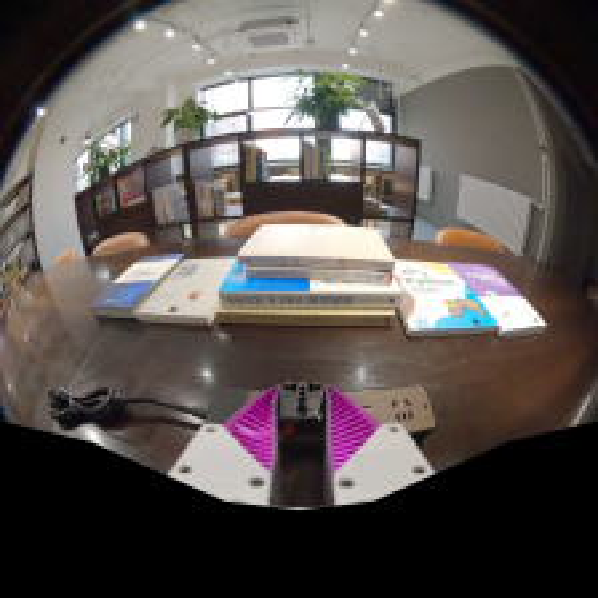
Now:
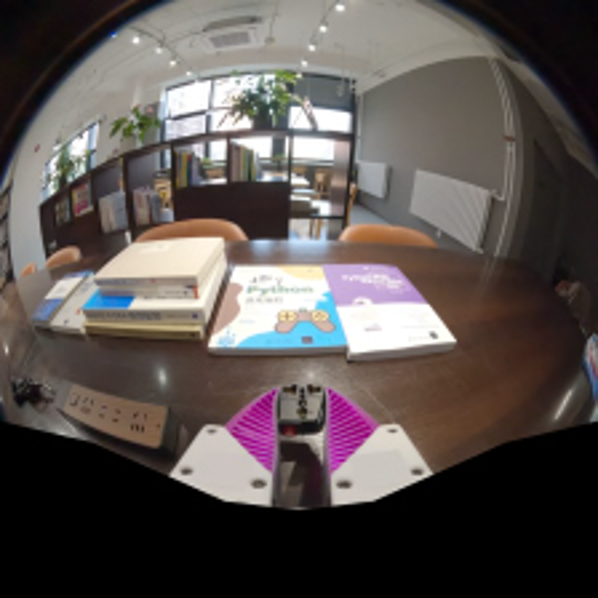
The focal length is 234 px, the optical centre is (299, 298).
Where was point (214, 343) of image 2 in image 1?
[413, 326]
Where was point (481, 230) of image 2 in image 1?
[524, 236]
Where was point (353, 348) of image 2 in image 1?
[502, 327]
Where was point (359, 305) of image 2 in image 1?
[489, 297]
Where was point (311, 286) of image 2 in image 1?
[452, 280]
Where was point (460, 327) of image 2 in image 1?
[542, 316]
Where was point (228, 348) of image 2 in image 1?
[426, 330]
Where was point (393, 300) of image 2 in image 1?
[506, 294]
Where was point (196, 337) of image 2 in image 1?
[389, 322]
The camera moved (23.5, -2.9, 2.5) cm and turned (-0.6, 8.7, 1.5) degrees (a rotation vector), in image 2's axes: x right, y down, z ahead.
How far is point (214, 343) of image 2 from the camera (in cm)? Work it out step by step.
Match in image 1: (413, 326)
Lens distortion: too large to triangulate
Depth ~ 30.8 cm
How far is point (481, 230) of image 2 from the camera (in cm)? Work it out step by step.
Match in image 1: (524, 236)
Lens distortion: too large to triangulate
Depth ~ 181.5 cm
